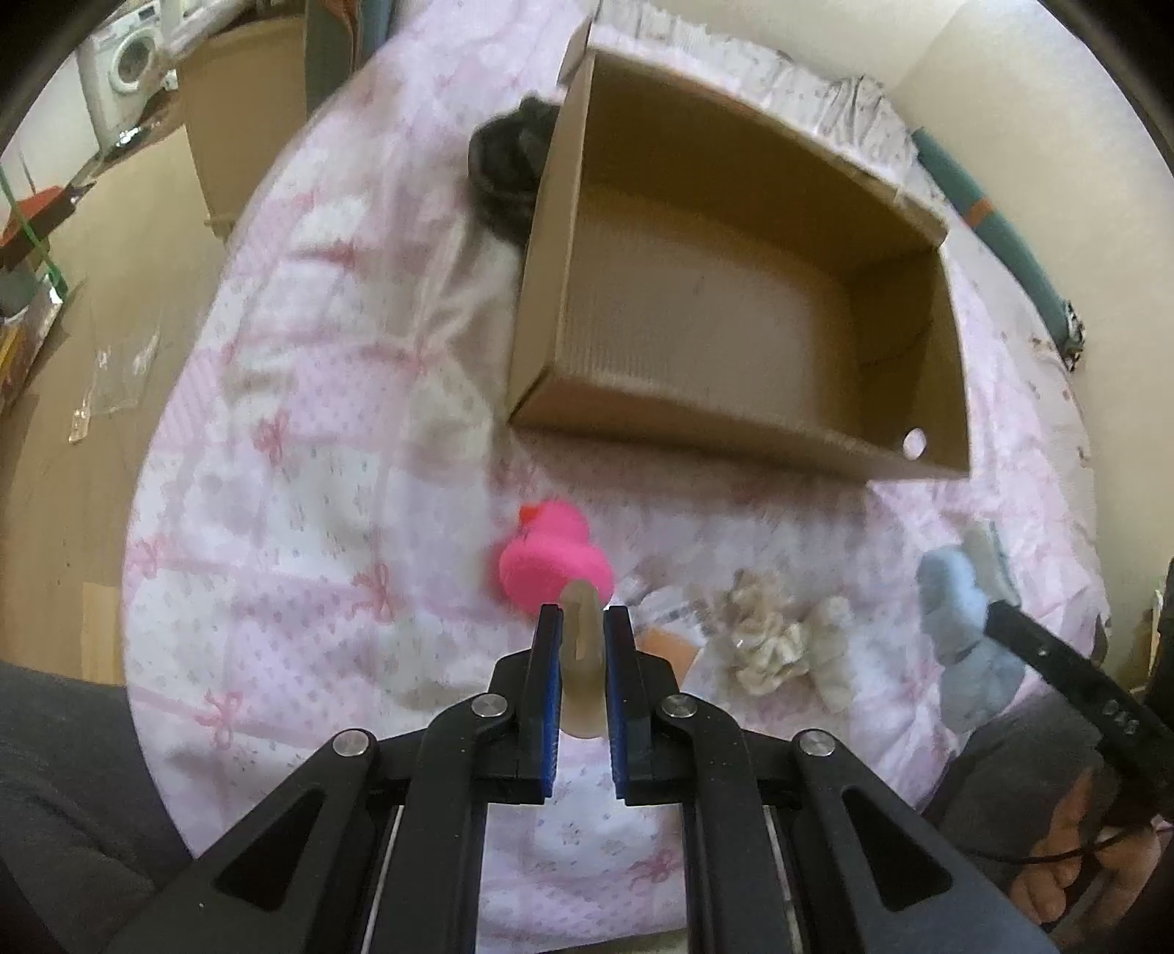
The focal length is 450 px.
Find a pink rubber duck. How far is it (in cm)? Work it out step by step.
Location: (551, 561)
Edge pixels: (496, 564), (600, 548)
Size in the image = √((600 − 496)² + (564 − 548)²) = 105 px
Physical size ≈ 4.2 cm
Depth = focal length × physical size / size in the image = 450 × 4.2 / 105 = 18.0 cm
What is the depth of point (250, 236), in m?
0.217
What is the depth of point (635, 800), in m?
0.063
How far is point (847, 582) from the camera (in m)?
0.244
